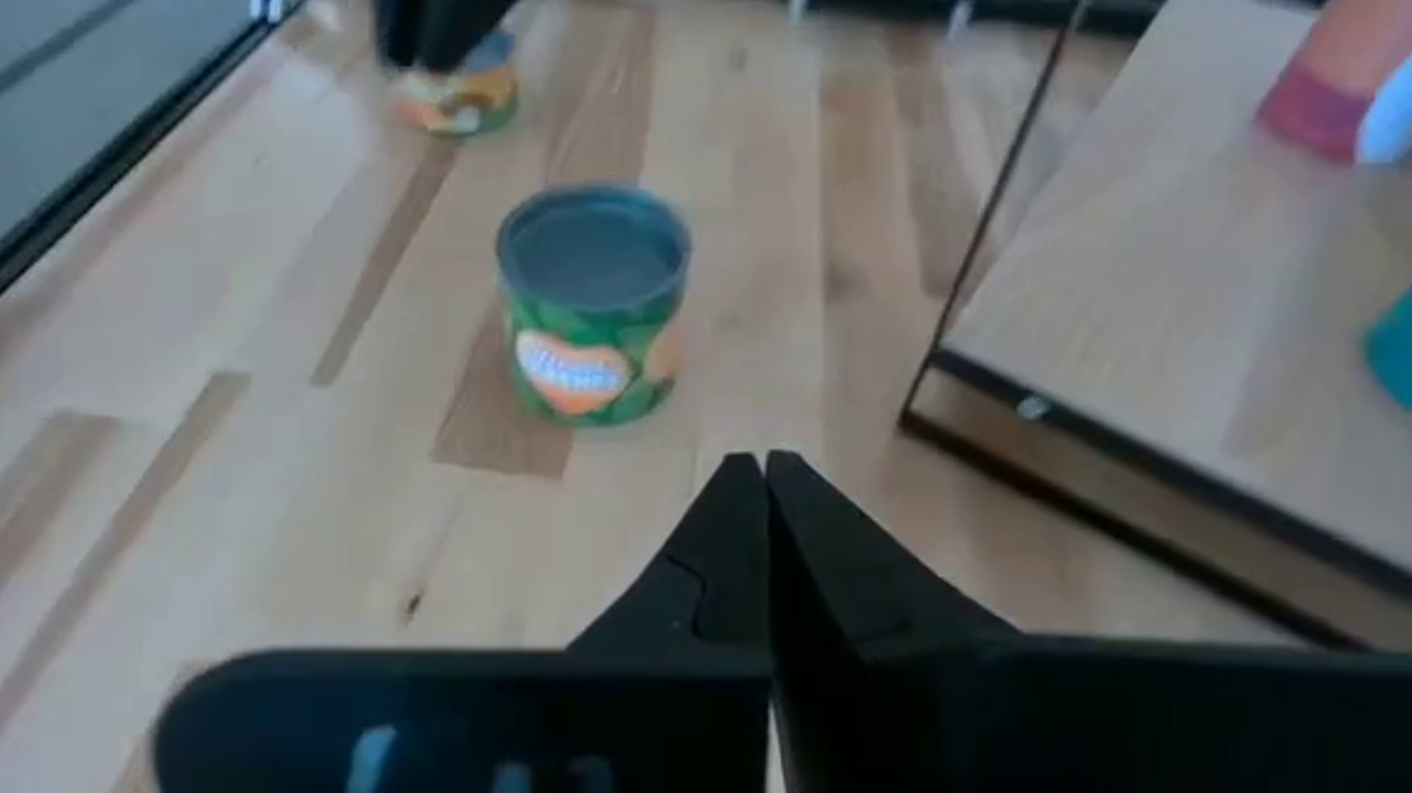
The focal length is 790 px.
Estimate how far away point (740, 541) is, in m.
0.076
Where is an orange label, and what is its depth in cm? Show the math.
Position in the image: (578, 376)
Edges: (518, 365), (626, 389)
Span in the image = sqrt((626 - 518)**2 + (389 - 365)**2) = 111 px
True span ~ 3.8 cm
Distance from the camera = focal length * true span / span in the image = 790 * 3.8 / 111 = 27.0 cm
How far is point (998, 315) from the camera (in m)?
0.268
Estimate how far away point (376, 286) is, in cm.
32.6
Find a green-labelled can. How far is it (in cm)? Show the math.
Position in the image: (595, 239)
Edges: (593, 185), (593, 423)
Span in the image = 423 - 185 = 238 px
True span ~ 8.1 cm
Distance from the camera = focal length * true span / span in the image = 790 * 8.1 / 238 = 26.9 cm
